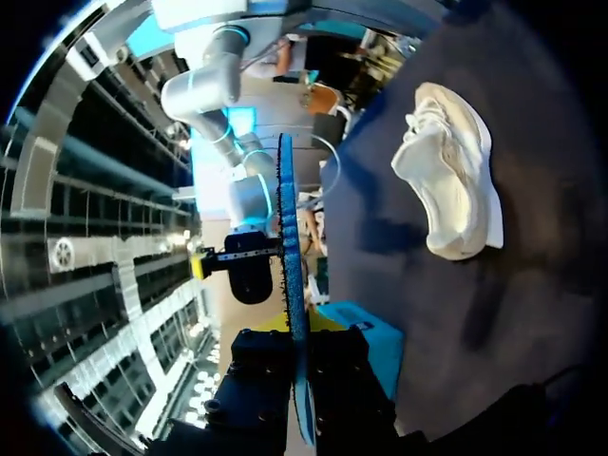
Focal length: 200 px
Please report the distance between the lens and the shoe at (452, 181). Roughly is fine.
0.2 m
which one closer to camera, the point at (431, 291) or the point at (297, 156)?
The point at (431, 291)
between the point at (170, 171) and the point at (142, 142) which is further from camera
The point at (170, 171)
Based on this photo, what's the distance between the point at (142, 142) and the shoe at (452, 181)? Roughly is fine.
6.1 m
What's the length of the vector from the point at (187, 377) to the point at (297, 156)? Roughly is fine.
7.1 m
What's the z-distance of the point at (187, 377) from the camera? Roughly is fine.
4.5 m
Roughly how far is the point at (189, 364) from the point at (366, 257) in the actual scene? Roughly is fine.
7.3 m
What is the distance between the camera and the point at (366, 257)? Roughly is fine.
0.6 m
